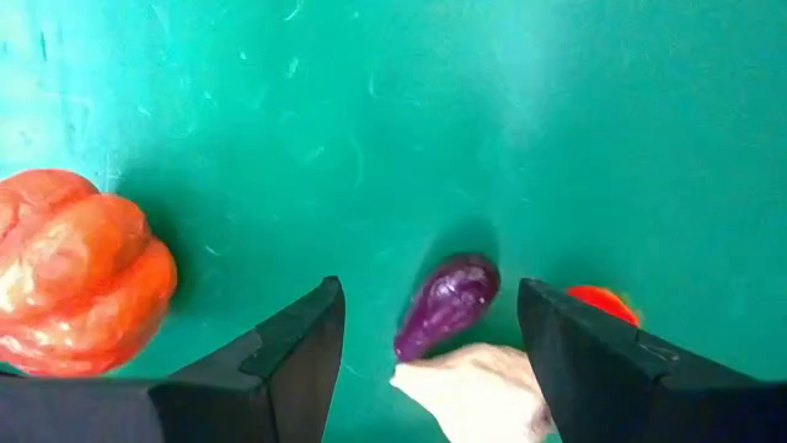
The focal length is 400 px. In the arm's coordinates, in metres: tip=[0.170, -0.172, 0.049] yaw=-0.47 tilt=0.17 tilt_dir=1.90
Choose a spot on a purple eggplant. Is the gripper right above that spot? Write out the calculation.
Purple eggplant: at (451, 300)
Spot straight below the gripper: (438, 239)
Error right in the picture ~ 0.006 m
Error up in the picture ~ -0.018 m
Picture right, in the arm's axes = (cos(yaw), sin(yaw)) = (cos(-0.47), sin(-0.47)) = (0.892, -0.453)
Picture up, in the arm's axes = (-sin(yaw), cos(yaw)) = (0.453, 0.892)
Move = error right * picture right + error up * picture up = 0.006 * (0.892, -0.453) + (-0.018) * (0.453, 0.892) = (-0.003, -0.019) m
Target = tip + move = (0.170, -0.172) + (-0.003, -0.019) = (0.167, -0.191) m
Distance to move = sqrt((-0.003)**2 + (-0.019)**2) = 0.019 m
Lined up (within 0.02 m)? 0.019 < 0.02, so yes
